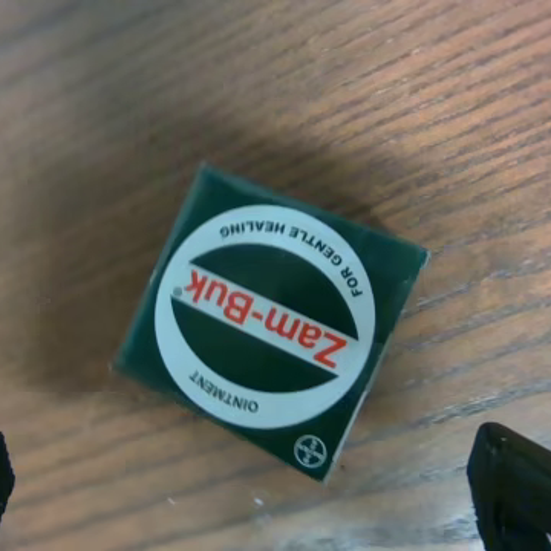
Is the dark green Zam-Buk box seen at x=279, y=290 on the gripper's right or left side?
right
